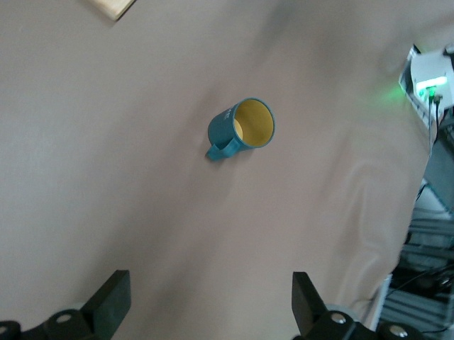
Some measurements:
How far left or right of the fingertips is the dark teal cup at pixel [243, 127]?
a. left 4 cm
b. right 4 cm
b
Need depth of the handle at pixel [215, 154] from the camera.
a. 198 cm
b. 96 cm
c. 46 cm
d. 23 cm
c
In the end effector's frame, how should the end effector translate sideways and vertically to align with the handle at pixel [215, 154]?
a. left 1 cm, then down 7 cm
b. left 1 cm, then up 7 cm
b
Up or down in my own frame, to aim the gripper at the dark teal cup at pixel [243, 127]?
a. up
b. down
a
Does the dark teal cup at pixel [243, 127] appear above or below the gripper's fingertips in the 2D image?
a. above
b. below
a
